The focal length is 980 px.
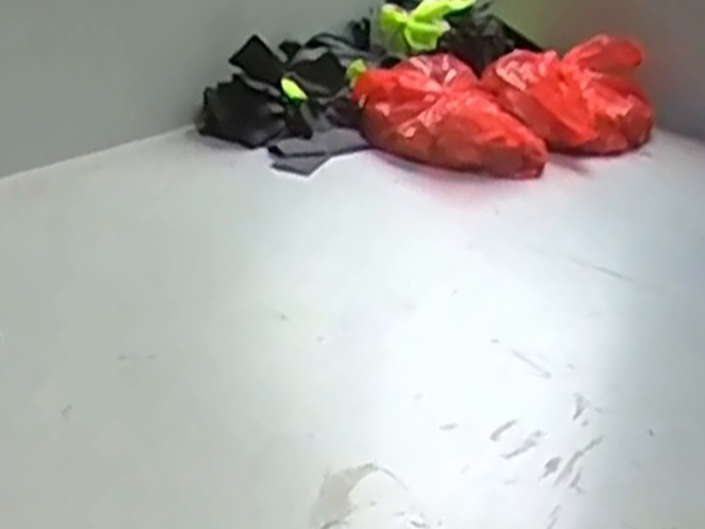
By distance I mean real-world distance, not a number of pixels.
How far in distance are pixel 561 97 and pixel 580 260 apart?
35.4cm

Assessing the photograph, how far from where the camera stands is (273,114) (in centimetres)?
121.5

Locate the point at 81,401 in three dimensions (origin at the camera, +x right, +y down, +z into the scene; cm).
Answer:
(-18.6, 9.4, 68.6)

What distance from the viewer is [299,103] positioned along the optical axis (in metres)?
1.242

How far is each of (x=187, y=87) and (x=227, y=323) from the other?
1.483 ft

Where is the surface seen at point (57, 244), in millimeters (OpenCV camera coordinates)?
(-270, -18, 913)

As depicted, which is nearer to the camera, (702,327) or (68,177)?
(702,327)

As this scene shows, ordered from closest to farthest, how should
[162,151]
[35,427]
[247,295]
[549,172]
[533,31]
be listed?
1. [35,427]
2. [247,295]
3. [162,151]
4. [549,172]
5. [533,31]

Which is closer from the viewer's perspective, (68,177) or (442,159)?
(68,177)

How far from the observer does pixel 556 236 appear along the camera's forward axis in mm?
1104

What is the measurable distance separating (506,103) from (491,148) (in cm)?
14.2

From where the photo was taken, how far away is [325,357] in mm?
794

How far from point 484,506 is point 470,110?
0.628 m

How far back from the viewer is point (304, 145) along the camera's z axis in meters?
1.197

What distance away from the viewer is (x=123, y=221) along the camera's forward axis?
95.8 centimetres

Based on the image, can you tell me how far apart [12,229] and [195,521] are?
0.438 meters

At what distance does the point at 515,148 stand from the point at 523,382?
18.66 inches

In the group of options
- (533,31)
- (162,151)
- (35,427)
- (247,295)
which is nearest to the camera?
(35,427)

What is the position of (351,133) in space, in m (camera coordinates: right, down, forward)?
(-0.001, -0.165, 1.246)

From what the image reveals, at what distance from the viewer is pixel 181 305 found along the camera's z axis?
0.845m

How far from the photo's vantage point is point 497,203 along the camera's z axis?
1144mm

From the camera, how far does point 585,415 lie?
0.728 meters

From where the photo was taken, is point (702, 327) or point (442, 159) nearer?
point (702, 327)
